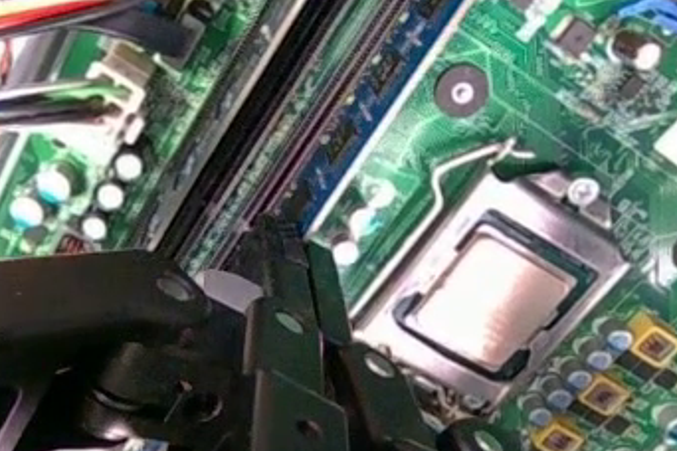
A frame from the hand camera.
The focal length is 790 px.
- the processor socket @ (489, 287) physical width: 6 cm.
- distance between the processor socket @ (489, 287) and the motherboard @ (559, 123): 4 cm.
- measured depth of the motherboard @ (559, 123): 18 cm.
- range to the processor socket @ (489, 287): 20 cm.
